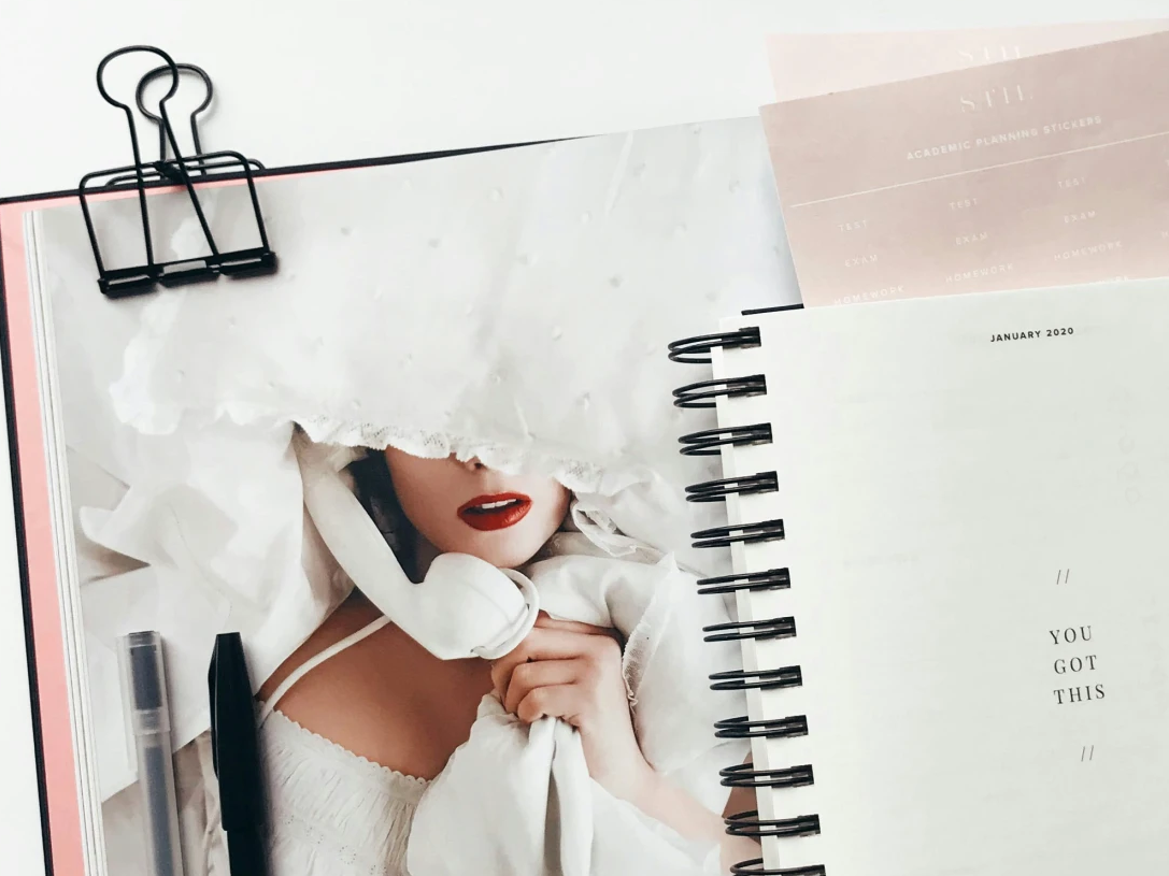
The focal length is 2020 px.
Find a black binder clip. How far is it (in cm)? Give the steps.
Pixel: (176, 180)
Edges: (141, 43), (194, 279)
Apparent size = √((194 − 141)² + (279 − 43)²) = 242 px
Actual size ≈ 7.2 cm
Distance from the camera = focal length × actual size / apparent size = 2020 × 7.2 / 242 = 60.1 cm
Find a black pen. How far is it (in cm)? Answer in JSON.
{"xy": [248, 867], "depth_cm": 59.0}
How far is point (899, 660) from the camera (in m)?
0.557
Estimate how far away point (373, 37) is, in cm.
61.9
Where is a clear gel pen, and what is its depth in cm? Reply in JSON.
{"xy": [167, 872], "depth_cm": 59.5}
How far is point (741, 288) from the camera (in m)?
0.599
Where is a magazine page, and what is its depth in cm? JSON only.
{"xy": [439, 687], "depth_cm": 59.5}
